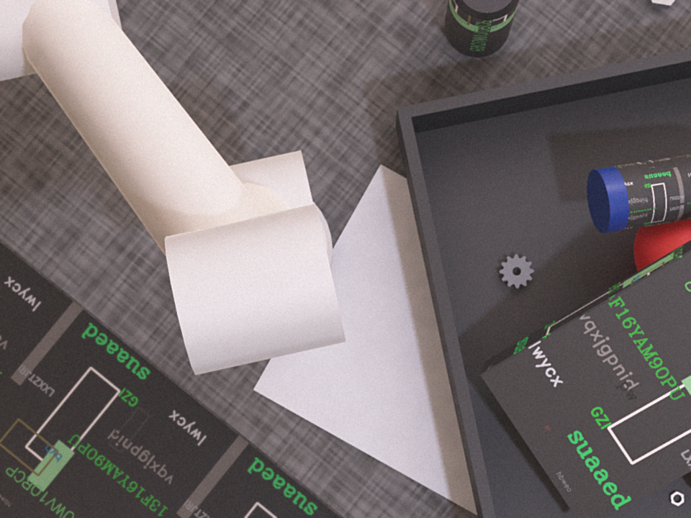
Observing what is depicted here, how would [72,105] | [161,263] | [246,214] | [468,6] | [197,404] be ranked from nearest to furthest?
[246,214] → [72,105] → [468,6] → [161,263] → [197,404]

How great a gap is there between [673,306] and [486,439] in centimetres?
20.0

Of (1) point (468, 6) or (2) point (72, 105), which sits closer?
(2) point (72, 105)

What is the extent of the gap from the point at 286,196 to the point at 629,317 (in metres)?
0.282

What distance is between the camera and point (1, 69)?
1.424 metres

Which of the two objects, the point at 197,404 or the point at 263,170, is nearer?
the point at 263,170

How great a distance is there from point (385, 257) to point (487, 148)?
4.75 inches

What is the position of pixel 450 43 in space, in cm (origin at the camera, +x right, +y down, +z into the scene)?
(8.5, -17.4, 160.8)

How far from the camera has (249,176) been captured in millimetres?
1383

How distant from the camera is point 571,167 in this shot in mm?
1596

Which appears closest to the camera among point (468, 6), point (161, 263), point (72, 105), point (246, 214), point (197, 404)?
point (246, 214)

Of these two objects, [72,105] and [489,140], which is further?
[489,140]

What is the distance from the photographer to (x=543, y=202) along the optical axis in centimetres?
159.2

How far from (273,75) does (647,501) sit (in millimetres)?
453

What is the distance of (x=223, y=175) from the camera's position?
48.85 inches

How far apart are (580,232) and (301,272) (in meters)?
0.483

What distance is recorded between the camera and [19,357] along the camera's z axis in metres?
2.375

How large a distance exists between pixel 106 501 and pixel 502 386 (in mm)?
961

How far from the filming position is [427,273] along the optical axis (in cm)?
156.9

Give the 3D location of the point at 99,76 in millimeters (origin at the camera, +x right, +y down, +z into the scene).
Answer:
(-164, -122, 1326)

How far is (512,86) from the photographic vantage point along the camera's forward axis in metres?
1.531

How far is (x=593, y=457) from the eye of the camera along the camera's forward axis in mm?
1501

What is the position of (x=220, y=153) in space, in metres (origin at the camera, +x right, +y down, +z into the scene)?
(-0.101, -0.085, 1.605)
